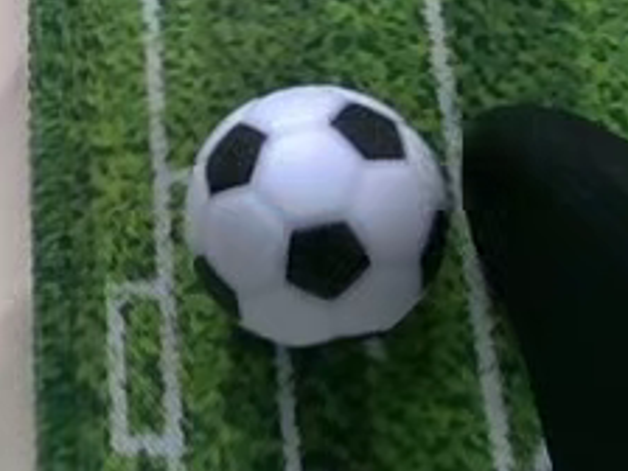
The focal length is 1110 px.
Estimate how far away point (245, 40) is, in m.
0.117
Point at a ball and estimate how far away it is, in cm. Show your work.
Location: (315, 214)
Endpoints: (189, 236), (443, 192)
Apparent size = √((443 - 189)² + (236 - 192)²) = 258 px
Actual size ≈ 2.1 cm
Depth = focal length × actual size / apparent size = 1110 × 2.1 / 258 = 9.0 cm
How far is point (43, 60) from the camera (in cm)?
11.7
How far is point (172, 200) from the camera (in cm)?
11.0
